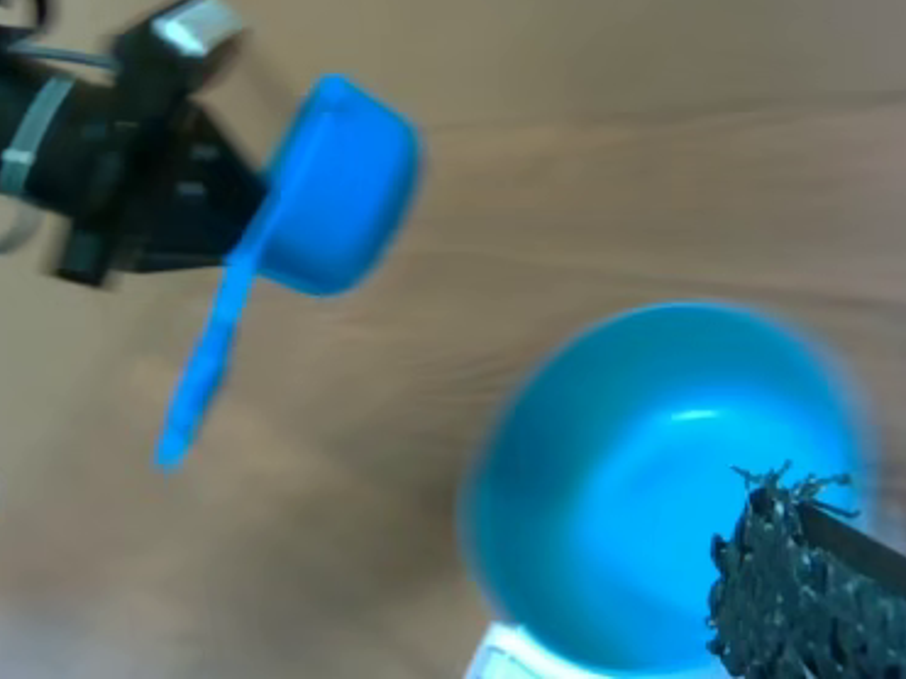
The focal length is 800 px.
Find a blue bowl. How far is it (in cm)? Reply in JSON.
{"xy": [687, 394], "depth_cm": 38.7}
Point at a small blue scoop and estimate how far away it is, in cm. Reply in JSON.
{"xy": [345, 164], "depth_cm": 29.3}
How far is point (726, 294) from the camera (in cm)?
49.3
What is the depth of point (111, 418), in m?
0.95
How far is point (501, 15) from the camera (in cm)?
69.3
